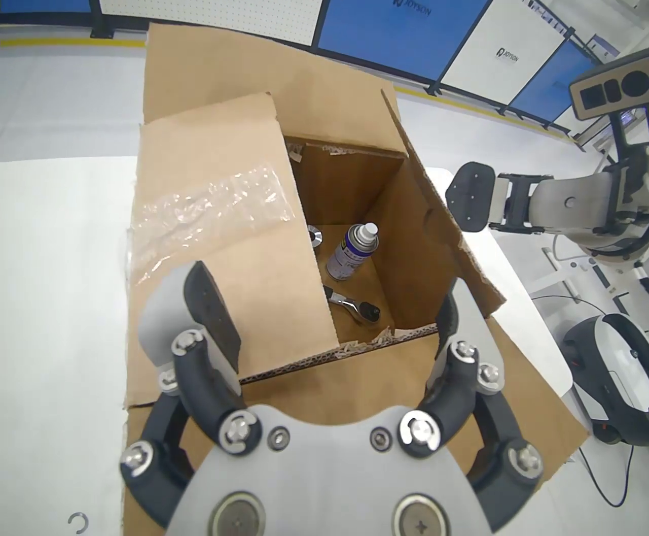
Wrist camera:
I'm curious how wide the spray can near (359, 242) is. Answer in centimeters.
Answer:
It measures about 3.9 cm.
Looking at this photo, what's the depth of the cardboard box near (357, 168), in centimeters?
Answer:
Approximately 31.7 cm.
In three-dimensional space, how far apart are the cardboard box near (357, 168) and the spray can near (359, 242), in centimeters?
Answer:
They're about 10.1 cm apart.
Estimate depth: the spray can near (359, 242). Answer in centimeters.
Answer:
Roughly 30.2 cm.
